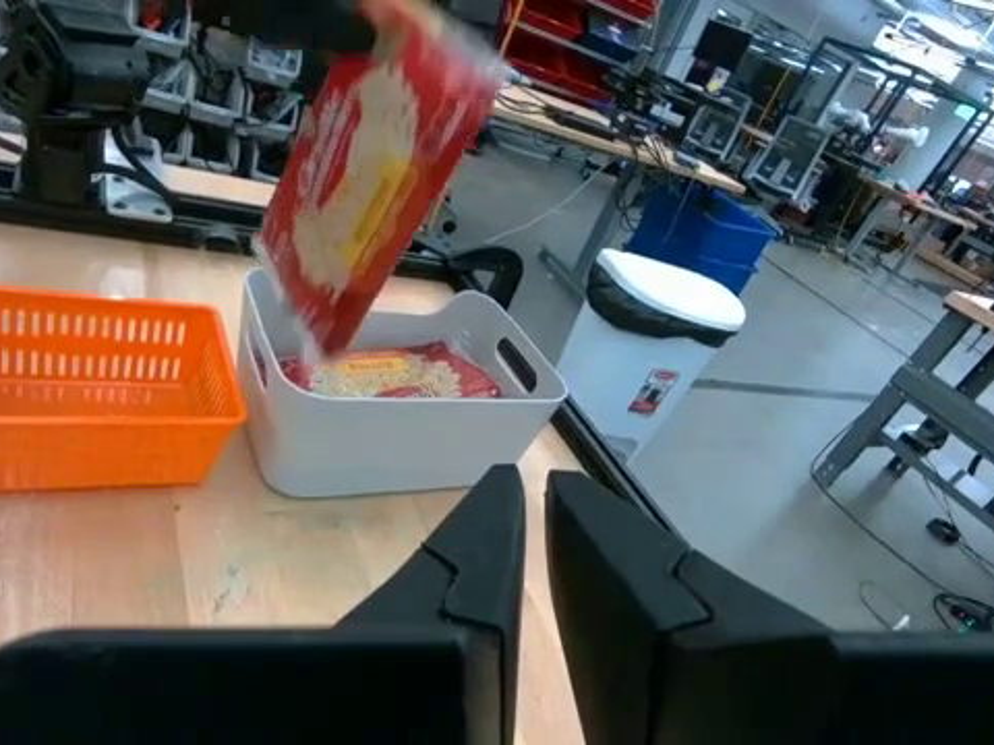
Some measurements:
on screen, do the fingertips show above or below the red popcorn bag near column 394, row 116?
Below.
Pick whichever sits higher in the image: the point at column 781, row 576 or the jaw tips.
The jaw tips.
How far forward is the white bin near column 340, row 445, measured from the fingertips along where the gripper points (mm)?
235 mm.
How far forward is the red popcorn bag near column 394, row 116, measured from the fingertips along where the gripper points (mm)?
225 mm.
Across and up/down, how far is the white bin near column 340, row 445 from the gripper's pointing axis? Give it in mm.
Left: 80 mm, down: 110 mm.
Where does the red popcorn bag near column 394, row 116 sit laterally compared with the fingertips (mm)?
Left: 43 mm.
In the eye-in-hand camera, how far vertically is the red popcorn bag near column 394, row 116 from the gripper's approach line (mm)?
Up: 59 mm.
